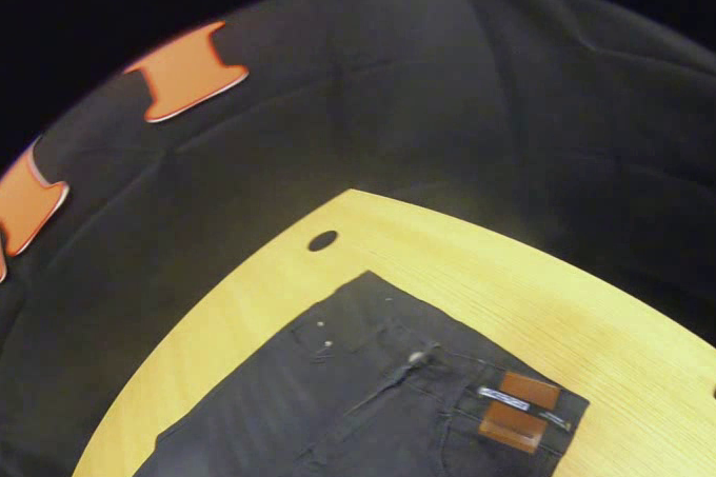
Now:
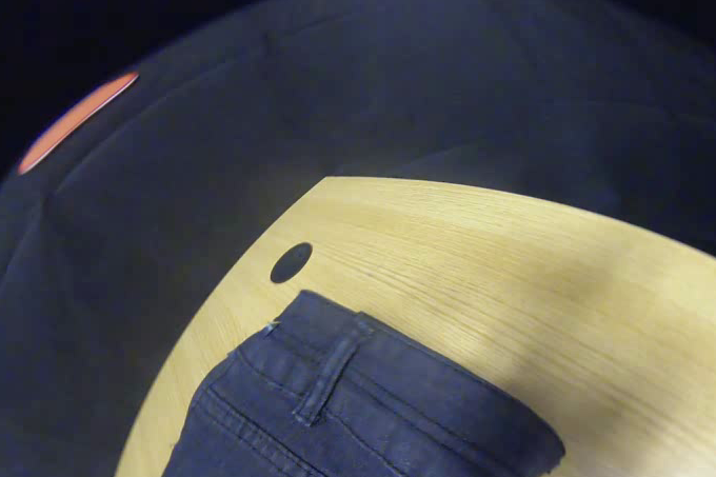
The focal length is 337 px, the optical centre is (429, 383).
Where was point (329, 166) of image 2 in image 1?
[353, 180]
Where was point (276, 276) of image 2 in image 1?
[312, 247]
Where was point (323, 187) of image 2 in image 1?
[349, 196]
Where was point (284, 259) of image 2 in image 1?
[318, 238]
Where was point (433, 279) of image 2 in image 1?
[397, 259]
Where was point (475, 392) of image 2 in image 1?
[400, 300]
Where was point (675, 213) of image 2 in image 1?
[613, 246]
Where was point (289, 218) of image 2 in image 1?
[322, 212]
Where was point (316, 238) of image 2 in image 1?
[344, 230]
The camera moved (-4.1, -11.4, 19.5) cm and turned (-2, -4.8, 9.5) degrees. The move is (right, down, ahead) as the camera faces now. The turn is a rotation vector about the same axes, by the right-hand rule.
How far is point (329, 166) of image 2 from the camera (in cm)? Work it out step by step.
In image 1: (353, 180)
Lens distortion: too large to triangulate
Depth ~ 34.5 cm
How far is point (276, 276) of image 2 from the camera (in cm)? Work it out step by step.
In image 1: (312, 247)
Lens distortion: too large to triangulate
Depth ~ 29.9 cm
